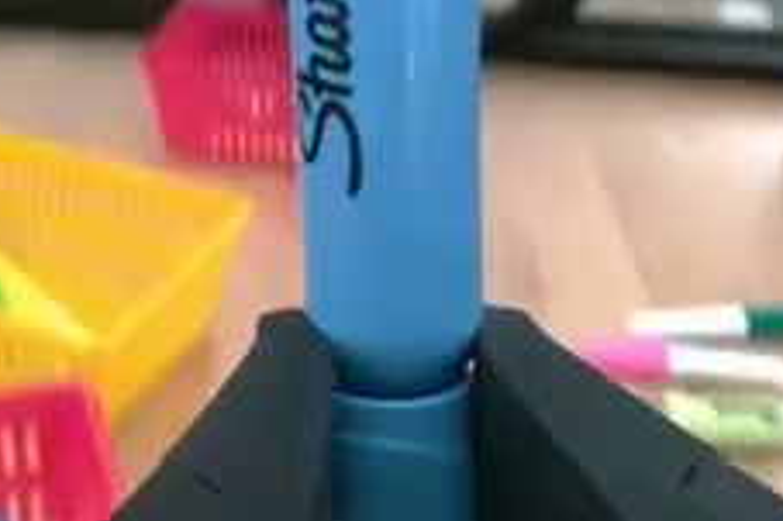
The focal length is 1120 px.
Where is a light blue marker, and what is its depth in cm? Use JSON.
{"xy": [374, 12], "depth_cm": 9.5}
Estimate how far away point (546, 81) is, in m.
0.737
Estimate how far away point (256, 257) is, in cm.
52.7
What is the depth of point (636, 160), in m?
0.635
